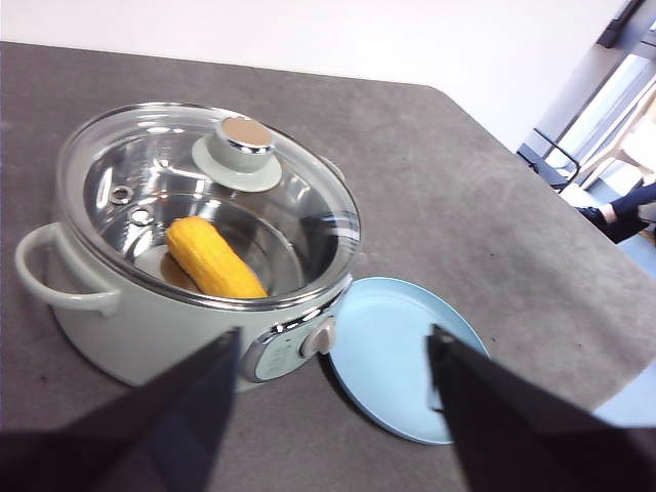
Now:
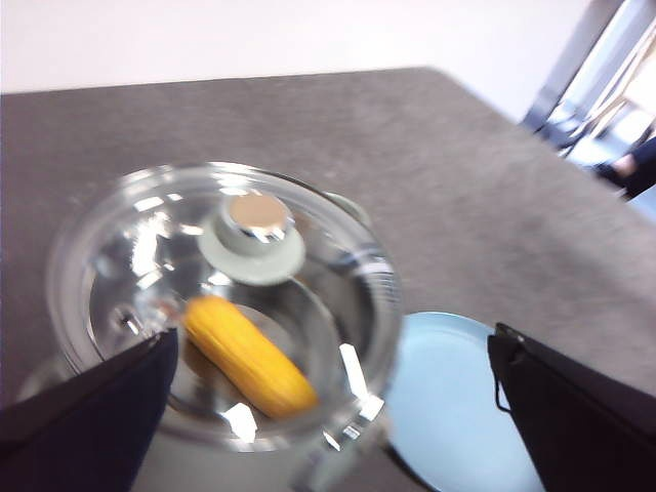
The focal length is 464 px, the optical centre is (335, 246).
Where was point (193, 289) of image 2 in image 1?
[180, 215]
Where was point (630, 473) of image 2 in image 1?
on the gripper
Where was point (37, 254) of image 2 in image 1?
[45, 175]
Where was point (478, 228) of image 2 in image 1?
[449, 224]
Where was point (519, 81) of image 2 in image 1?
[514, 117]
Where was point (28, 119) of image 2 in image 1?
[53, 67]
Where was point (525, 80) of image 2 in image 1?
[520, 117]
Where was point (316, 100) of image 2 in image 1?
[319, 97]
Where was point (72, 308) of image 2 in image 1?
[75, 188]
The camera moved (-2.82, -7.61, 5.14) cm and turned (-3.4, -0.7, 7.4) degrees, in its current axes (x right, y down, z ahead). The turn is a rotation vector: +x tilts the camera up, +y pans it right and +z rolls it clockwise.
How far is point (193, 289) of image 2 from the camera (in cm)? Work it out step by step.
In image 1: (180, 215)
Lens distortion: small
Corrected for the turn = (180, 215) rotated by (3.4, 0.7, -7.4) degrees = (181, 207)
Parallax in y = 207 − 289 = -82 px
Pixels from centre = 207 − 246 = -39 px
Depth = (focal length × move down − pixels from centre × move ahead) ÷ parallax = (464 × (-7.61) − (-39) × 5.14) ÷ (-82) = (-3531.04 − (-200.46)) ÷ (-82) = -3330.58 ÷ (-82) = 40.6 cm
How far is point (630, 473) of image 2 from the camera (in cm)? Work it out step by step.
In image 1: it moves with the camera, so can't triangulate
Depth by eye ≈ 8.1 cm
